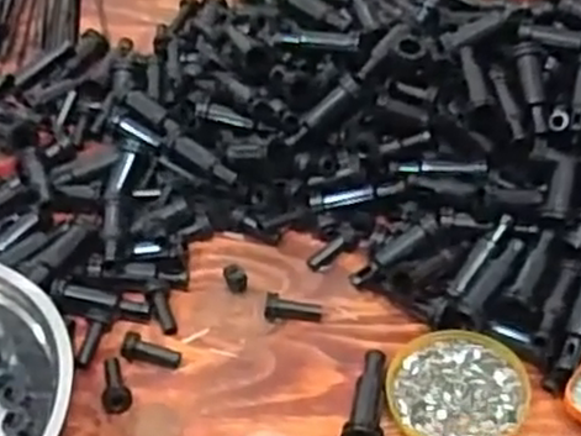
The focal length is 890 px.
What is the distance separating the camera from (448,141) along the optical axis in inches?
25.31

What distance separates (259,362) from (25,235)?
8.04 inches

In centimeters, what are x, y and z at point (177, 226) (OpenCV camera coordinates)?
(-7.9, 0.7, 62.4)

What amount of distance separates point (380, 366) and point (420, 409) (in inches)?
1.48

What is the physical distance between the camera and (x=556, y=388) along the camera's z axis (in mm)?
524

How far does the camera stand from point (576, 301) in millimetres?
529

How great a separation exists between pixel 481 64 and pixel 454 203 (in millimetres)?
118

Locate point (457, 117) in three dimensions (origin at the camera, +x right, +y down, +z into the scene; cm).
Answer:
(11.7, -6.9, 63.2)

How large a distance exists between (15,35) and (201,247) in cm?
32.8

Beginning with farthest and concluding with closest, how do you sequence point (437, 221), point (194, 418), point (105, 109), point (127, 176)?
point (105, 109) > point (127, 176) > point (437, 221) > point (194, 418)

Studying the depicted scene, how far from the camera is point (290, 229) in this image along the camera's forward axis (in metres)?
0.64

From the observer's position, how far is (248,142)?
0.67 m

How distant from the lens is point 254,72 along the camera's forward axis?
0.69 m

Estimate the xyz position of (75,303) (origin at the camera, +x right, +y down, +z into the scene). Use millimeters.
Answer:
(-143, 57, 588)

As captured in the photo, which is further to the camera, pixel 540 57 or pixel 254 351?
pixel 540 57

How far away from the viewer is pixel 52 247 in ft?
2.03

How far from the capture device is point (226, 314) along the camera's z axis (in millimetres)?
594

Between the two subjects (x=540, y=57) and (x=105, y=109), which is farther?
(x=105, y=109)

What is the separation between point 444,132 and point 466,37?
0.08 meters

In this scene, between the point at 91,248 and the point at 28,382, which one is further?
the point at 91,248

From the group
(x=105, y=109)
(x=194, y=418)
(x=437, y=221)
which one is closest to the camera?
(x=194, y=418)

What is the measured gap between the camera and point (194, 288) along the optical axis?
2.001 ft

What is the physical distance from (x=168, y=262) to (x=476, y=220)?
21.1 cm
